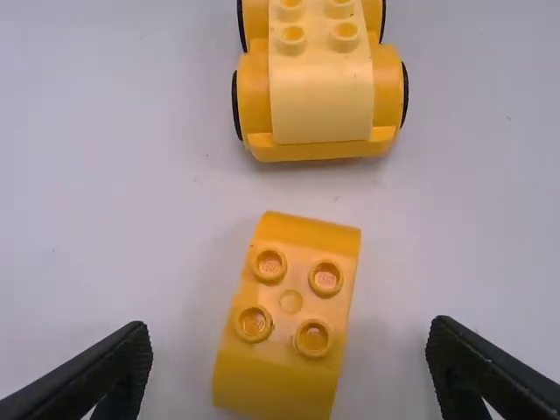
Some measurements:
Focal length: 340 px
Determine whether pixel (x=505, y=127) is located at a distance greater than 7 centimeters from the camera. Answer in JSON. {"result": true}
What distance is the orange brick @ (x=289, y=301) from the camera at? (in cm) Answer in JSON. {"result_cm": 9.3}
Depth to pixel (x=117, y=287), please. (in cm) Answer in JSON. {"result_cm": 12.0}
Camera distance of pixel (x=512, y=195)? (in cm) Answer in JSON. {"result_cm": 12.6}
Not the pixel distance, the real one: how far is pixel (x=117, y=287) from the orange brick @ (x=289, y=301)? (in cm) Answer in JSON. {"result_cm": 6.6}
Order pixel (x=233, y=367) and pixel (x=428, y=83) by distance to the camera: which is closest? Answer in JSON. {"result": "pixel (x=233, y=367)"}
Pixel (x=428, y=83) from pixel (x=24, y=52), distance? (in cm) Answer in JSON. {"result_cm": 20.0}
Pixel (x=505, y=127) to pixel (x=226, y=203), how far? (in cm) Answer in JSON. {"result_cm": 11.7}
